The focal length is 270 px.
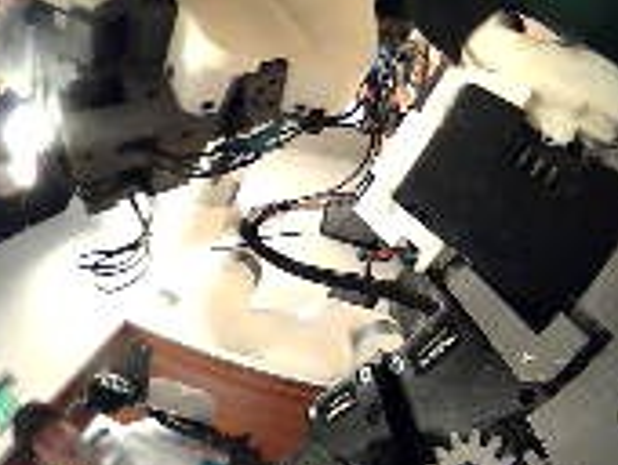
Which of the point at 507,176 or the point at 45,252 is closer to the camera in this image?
the point at 507,176

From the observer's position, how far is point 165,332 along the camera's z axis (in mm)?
1581

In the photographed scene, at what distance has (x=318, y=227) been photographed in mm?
2452

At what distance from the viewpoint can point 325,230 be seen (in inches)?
91.03

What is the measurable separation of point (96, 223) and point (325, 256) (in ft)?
6.803

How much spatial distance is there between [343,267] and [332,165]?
1.101 m

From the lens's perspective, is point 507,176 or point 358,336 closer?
point 507,176

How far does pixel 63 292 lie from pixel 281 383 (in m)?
1.647

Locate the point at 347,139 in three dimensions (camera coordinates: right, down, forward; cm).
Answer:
(43.1, -100.8, 289.1)

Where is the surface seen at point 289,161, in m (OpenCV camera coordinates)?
(-0.200, -0.719, 2.724)

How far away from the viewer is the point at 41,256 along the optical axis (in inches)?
65.49

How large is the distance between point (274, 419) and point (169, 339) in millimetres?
791

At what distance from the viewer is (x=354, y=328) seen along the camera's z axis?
1.653ft

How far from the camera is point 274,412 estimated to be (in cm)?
142.4

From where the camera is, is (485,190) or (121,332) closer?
(485,190)

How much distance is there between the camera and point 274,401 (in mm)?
1463

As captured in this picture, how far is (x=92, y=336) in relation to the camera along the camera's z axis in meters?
1.393

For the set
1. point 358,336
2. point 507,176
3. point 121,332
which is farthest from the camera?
point 121,332

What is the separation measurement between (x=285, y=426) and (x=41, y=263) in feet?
7.138

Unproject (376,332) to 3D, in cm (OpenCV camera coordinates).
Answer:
(12.7, 19.0, 50.4)

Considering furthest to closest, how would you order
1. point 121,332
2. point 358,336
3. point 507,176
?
point 121,332
point 358,336
point 507,176

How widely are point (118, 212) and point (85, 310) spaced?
1.031 meters

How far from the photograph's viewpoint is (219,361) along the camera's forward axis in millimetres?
1543
